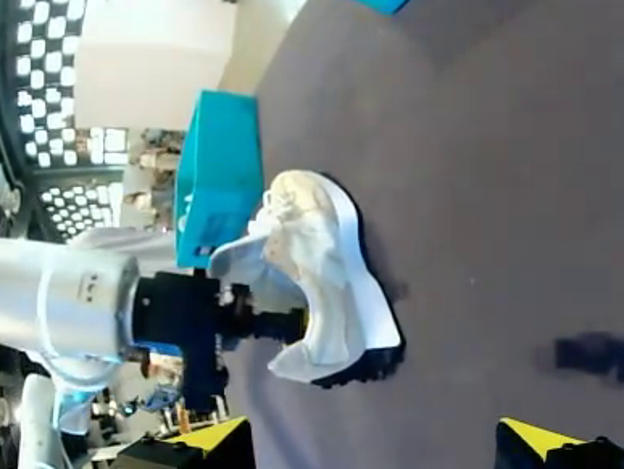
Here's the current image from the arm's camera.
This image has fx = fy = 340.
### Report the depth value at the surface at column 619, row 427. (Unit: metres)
About 0.117 metres.

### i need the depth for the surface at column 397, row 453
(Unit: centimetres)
About 29.7 centimetres.

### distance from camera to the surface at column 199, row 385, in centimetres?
About 24.1 centimetres.

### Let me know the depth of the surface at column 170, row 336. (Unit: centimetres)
About 25.4 centimetres.

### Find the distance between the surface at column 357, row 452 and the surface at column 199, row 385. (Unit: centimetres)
About 24.4 centimetres.

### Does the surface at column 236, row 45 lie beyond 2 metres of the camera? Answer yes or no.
Yes.

